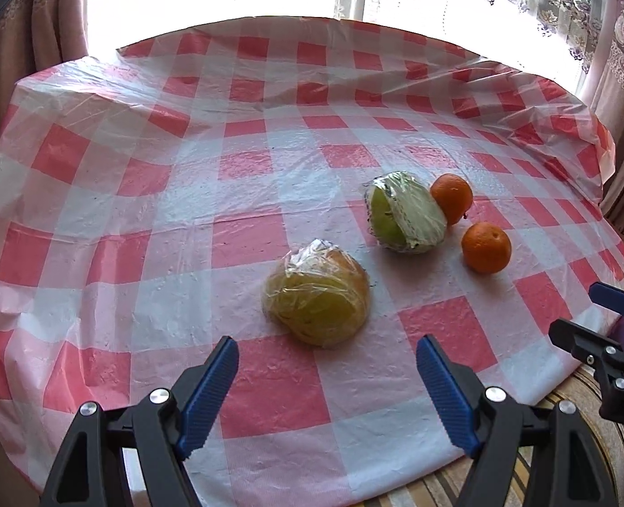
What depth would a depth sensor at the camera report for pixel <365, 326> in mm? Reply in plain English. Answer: From where the picture was taken, pixel <365, 326> is about 159 millimeters away.
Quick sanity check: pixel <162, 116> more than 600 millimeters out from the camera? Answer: No
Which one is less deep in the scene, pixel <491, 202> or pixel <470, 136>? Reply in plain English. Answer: Between pixel <491, 202> and pixel <470, 136>, the one closer to the camera is pixel <491, 202>.
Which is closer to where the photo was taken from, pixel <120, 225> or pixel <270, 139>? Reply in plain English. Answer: Pixel <120, 225> and pixel <270, 139> differ in depth, and the closer of them is pixel <120, 225>.
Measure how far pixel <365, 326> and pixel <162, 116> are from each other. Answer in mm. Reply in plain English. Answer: Pixel <162, 116> lies at a distance from pixel <365, 326> of about 340 millimeters.
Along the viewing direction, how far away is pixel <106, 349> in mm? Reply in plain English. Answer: Pixel <106, 349> sits 132 millimeters from the camera.
